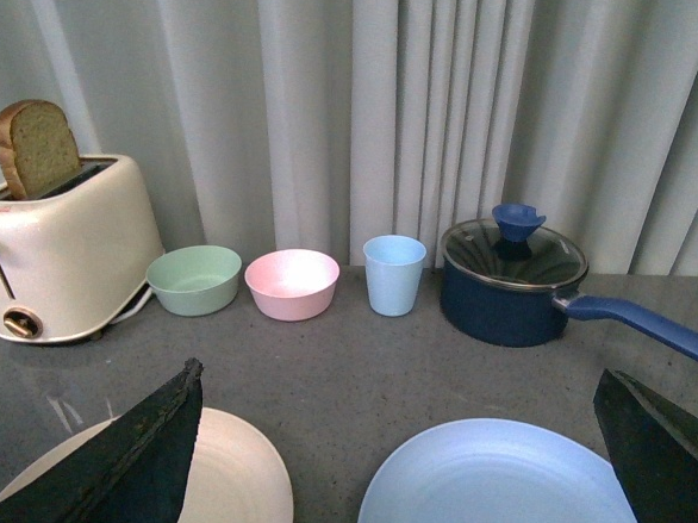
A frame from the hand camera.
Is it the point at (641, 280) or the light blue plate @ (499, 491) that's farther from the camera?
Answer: point at (641, 280)
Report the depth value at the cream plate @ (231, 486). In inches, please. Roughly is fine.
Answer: 14
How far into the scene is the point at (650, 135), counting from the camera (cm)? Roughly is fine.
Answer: 56
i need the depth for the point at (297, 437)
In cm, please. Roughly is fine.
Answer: 42
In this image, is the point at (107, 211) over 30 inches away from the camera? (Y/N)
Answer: N
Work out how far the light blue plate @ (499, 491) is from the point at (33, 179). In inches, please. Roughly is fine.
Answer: 22
